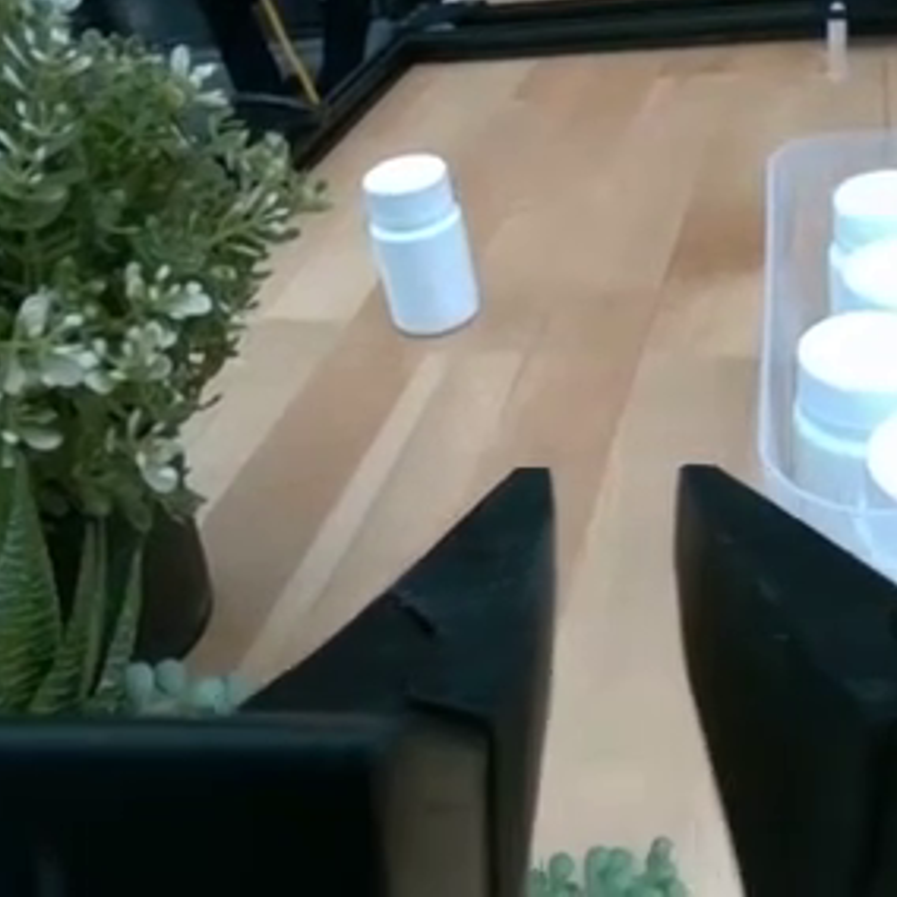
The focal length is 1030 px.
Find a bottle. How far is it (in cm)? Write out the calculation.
Location: (412, 200)
Endpoints: (403, 156), (438, 332)
Apparent size = √((438 − 403)² + (332 − 156)²) = 179 px
Actual size ≈ 7.9 cm
Distance = focal length × actual size / apparent size = 1030 × 7.9 / 179 = 45.5 cm
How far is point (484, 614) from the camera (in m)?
0.072
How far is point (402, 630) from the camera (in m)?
0.069
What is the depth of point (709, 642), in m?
0.091
